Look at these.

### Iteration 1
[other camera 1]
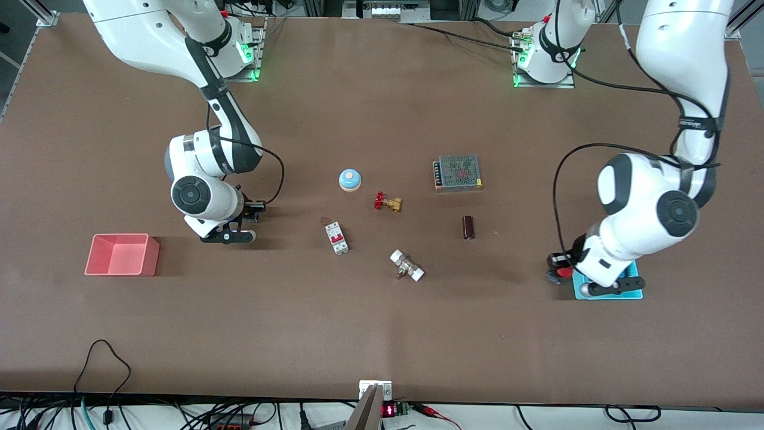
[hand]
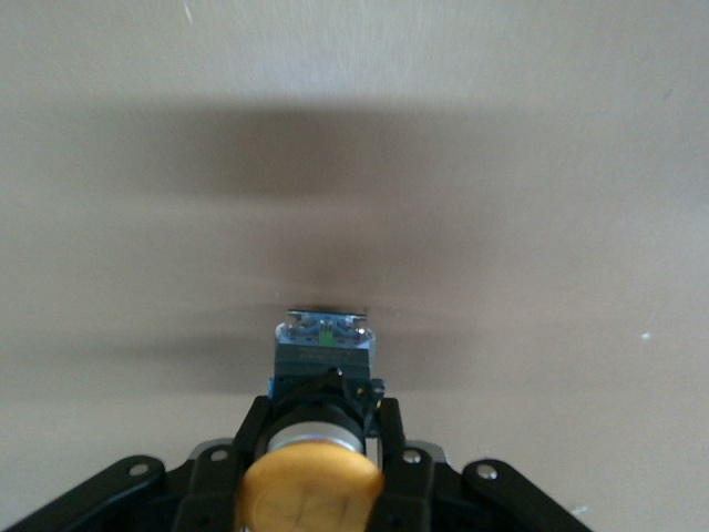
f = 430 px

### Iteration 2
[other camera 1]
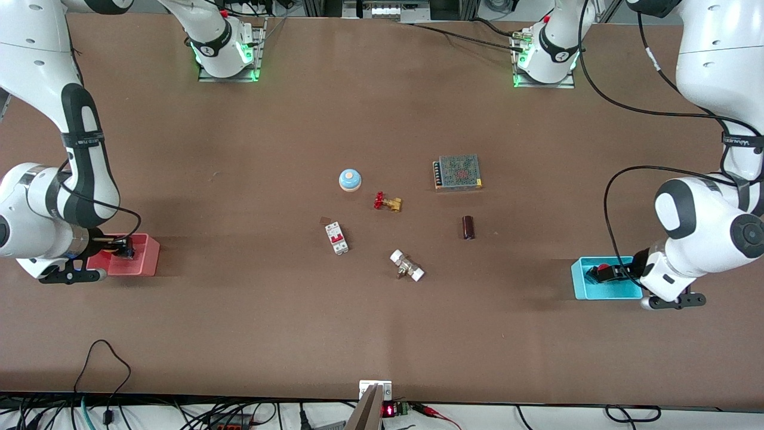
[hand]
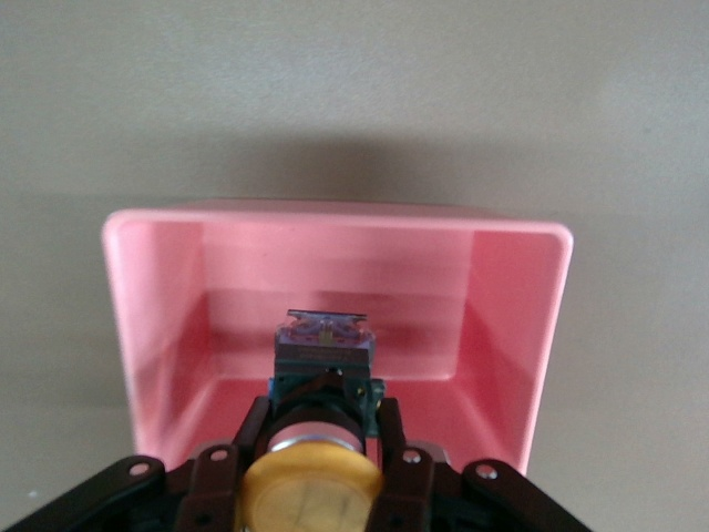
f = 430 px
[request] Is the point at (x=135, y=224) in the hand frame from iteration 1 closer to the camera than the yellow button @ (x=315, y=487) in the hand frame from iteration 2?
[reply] No.
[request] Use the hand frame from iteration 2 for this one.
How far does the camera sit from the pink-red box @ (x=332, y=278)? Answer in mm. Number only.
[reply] 212
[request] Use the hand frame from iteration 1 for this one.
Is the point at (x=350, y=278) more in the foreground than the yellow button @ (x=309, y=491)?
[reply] No.
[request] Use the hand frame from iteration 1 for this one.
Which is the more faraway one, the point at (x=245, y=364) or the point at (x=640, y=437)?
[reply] point at (x=640, y=437)
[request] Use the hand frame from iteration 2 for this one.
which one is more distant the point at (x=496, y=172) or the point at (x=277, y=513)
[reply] point at (x=496, y=172)
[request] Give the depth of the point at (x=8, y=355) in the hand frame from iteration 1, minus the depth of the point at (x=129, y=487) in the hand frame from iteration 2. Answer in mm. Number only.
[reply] 79
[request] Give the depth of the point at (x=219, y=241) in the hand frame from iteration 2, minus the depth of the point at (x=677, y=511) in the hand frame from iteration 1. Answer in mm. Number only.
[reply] -45
